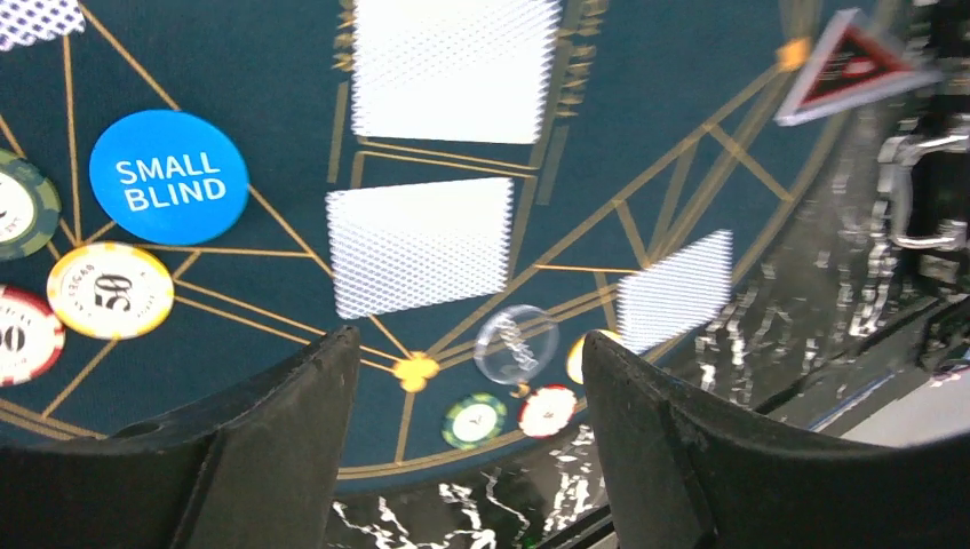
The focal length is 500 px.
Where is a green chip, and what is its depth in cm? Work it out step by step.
Position in the image: (476, 416)
Endpoints: (444, 439), (503, 403)
Span in the image = √((503 − 444)² + (439 − 403)²) = 69 px
Actual span ≈ 4.2 cm
Depth = focal length × actual span / span in the image = 500 × 4.2 / 69 = 30.4 cm
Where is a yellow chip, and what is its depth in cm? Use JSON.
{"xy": [109, 283], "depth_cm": 18.8}
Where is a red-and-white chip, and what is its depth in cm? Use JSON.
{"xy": [31, 328], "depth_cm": 18.4}
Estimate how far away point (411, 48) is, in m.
0.202
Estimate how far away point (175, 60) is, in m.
0.171
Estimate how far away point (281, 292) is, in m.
0.222
